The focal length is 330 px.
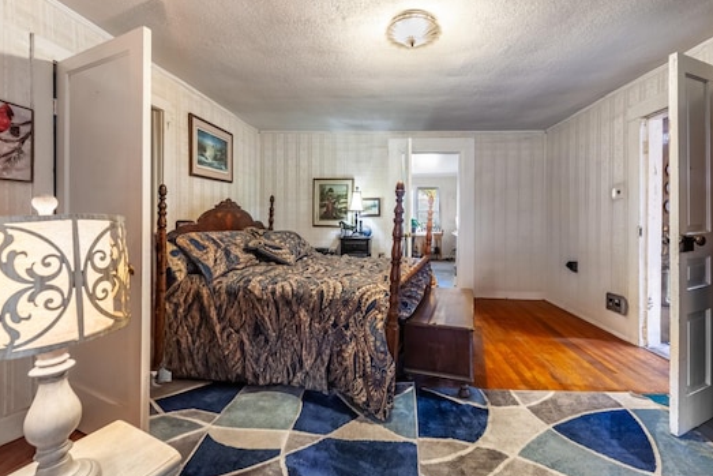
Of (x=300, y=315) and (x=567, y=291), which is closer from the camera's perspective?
(x=300, y=315)

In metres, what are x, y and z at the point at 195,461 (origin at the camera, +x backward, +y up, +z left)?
(-1.67, -1.05, 0.75)

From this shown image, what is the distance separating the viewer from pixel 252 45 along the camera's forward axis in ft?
7.55

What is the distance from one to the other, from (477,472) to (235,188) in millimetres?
3725

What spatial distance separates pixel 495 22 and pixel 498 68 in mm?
713

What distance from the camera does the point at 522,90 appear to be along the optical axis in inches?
118

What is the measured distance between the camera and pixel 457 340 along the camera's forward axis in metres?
2.13

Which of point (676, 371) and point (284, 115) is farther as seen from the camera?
point (284, 115)

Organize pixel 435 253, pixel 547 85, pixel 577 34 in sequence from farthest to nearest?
pixel 435 253, pixel 547 85, pixel 577 34

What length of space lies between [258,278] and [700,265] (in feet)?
8.80

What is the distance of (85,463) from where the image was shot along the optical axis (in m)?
0.95

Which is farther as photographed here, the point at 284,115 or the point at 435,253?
the point at 435,253

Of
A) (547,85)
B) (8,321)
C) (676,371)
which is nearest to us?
(8,321)

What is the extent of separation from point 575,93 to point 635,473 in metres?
3.10

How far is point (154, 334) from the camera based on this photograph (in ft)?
7.72

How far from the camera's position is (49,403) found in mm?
865

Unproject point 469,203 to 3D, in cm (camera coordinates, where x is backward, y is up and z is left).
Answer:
(-451, 50, -162)

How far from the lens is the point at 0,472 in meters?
1.63

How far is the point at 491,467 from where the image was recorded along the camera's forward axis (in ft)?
5.17

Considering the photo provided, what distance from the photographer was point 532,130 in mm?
4339

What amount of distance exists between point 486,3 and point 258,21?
1.38m

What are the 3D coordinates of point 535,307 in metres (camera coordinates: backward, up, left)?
(-4.15, -0.88, -2.33)

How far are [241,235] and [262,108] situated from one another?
5.21ft
